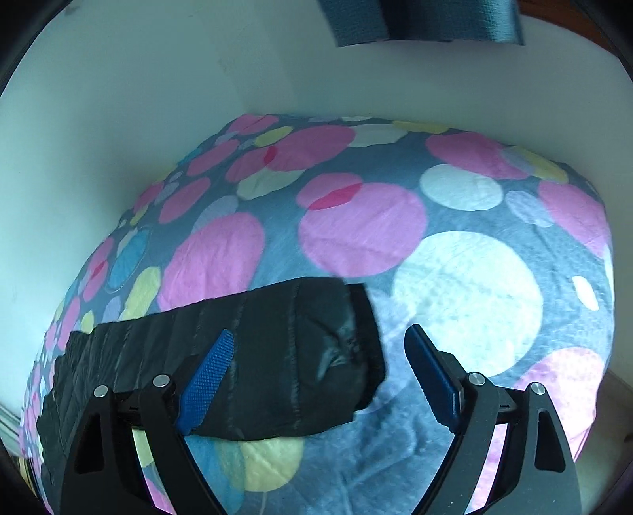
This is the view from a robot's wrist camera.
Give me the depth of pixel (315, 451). 5.0 inches
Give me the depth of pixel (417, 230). 8.4 inches
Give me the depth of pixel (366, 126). 15.5 inches
